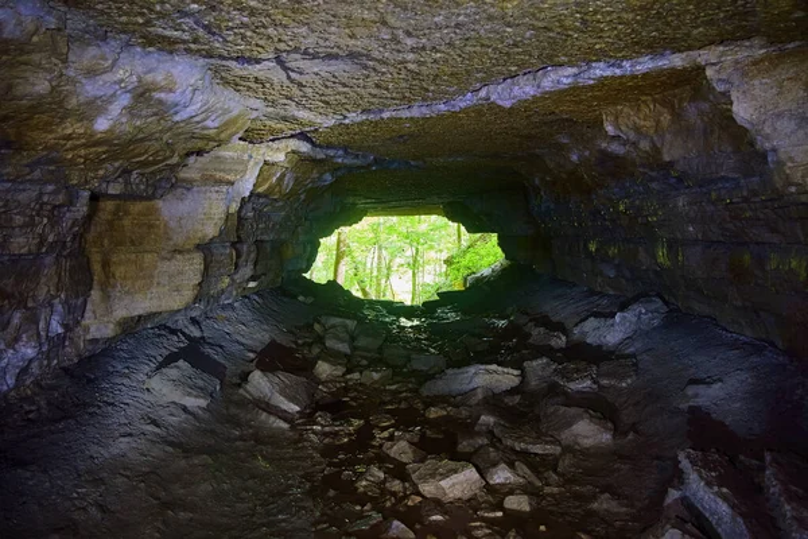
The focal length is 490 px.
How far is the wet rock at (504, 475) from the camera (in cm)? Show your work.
Endpoints: (485, 479), (524, 479)
True size: about 31.3 cm
Size in pixels = 524 - 485 = 39 px
Distance from the camera = focal length * true size / size in pixels = 490 * 31.3 / 39 = 393.3 cm
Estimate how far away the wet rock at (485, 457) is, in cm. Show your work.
Endpoints: (474, 465), (499, 451)
True size: about 24.7 cm
Size in pixels = sqrt((499 - 474)^2 + (465 - 451)^2) = 29 px
Distance from the camera = focal length * true size / size in pixels = 490 * 24.7 / 29 = 417.3 cm
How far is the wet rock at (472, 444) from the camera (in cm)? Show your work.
Endpoints: (456, 444), (489, 443)
True size: about 31.6 cm
Size in pixels = sqrt((489 - 456)^2 + (444 - 443)^2) = 33 px
Distance from the camera = focal length * true size / size in pixels = 490 * 31.6 / 33 = 469.2 cm
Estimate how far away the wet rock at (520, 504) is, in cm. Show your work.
Endpoints: (502, 503), (535, 503)
True size: about 24.4 cm
Size in pixels = 535 - 502 = 33 px
Distance from the camera = focal length * true size / size in pixels = 490 * 24.4 / 33 = 362.3 cm
